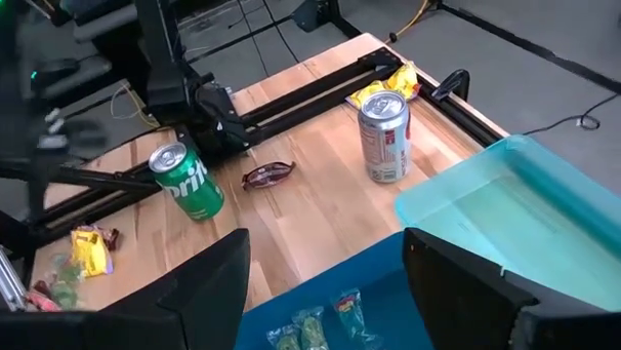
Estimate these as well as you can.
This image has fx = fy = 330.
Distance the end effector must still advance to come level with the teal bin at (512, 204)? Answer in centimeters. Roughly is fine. 29 cm or so.
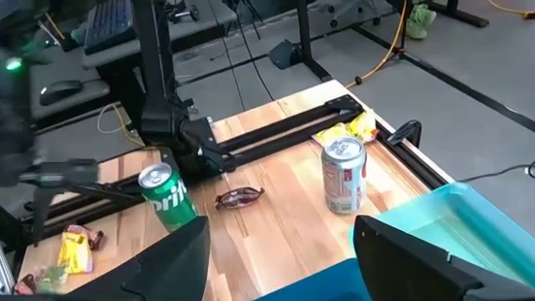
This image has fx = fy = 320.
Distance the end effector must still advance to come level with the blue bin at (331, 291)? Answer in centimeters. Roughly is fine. 24 cm or so.
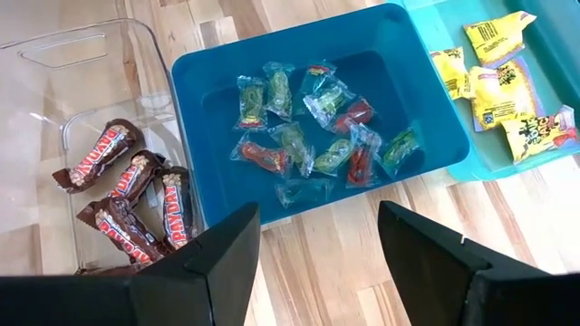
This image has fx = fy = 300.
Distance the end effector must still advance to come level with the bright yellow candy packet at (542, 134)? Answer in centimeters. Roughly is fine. 23 cm or so.
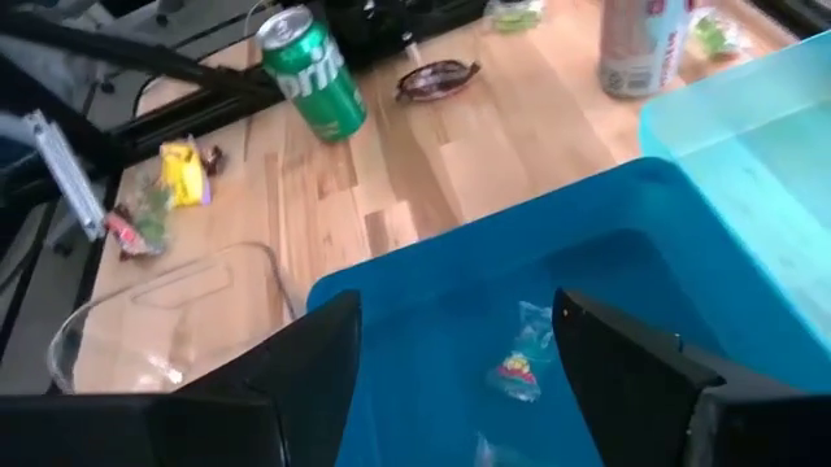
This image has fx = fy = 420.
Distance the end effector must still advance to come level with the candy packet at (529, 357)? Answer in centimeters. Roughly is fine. 14 cm or so.
